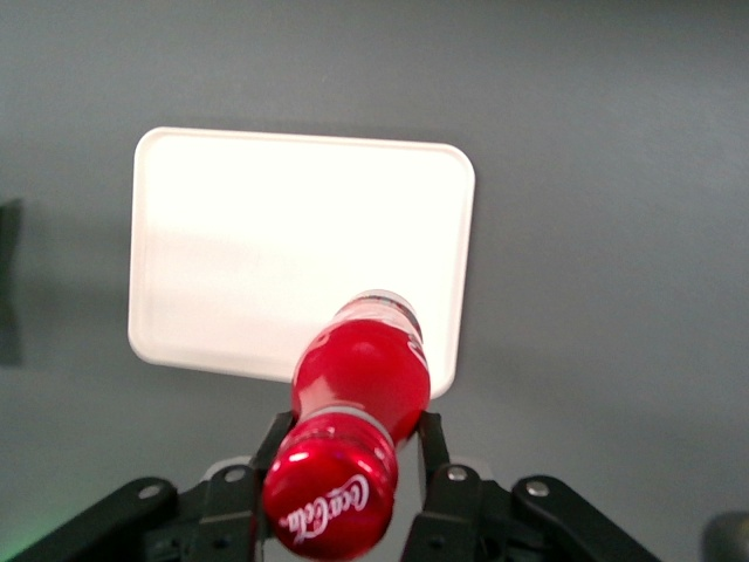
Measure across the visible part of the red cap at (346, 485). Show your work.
True span: about 3.0 cm
Edges: (265, 485), (394, 485)
Span in pixels = 394 - 265 = 129 px
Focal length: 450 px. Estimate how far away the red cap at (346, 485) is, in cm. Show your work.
Depth = focal length * true span / span in pixels = 450 * 3.0 / 129 = 10.5 cm
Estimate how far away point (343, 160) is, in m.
0.485
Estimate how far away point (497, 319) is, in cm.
48.1
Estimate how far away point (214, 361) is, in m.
0.523
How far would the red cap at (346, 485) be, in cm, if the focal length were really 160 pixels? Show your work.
Depth = focal length * true span / span in pixels = 160 * 3.0 / 129 = 3.7 cm
